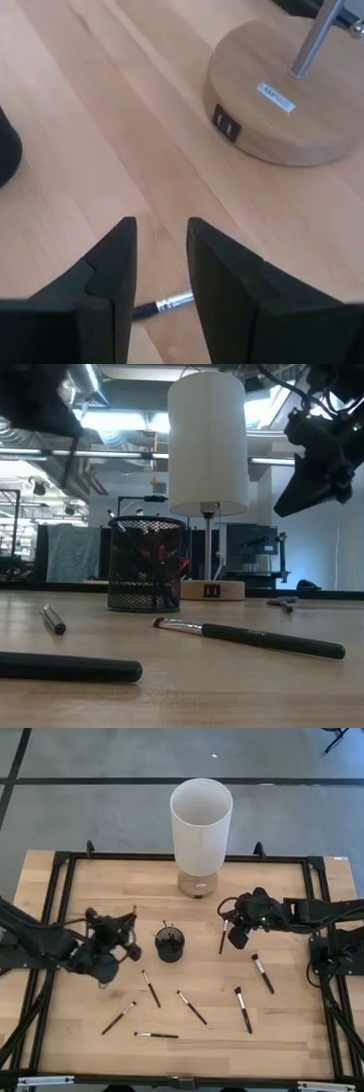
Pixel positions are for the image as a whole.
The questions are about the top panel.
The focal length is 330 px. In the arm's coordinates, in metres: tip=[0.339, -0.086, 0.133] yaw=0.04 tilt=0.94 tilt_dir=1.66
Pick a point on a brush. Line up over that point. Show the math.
Brush: at (158, 304)
Where the gripper would land: (162, 320)
Gap right in the picture ≈ -0.004 m
Gap up in the picture ≈ 0.010 m
Picture right, in the arm's axes = (cos(yaw), sin(yaw)) = (cos(0.04), sin(0.04)) = (0.999, 0.040)
Picture up, in the arm's axes = (-sin(yaw), cos(yaw)) = (-0.040, 0.999)
Move = gap right × picture right + gap up × picture up = -0.004 × (0.999, 0.040) + 0.010 × (-0.040, 0.999) = (-0.004, 0.010) m
Target = tip + move = (0.339, -0.086) + (-0.004, 0.010) = (0.335, -0.076) m
Length of the move = √((-0.004)² + 0.010²) = 0.011 m
Lined up to begin with (within 0.02 m)? 0.011 < 0.02, so yes
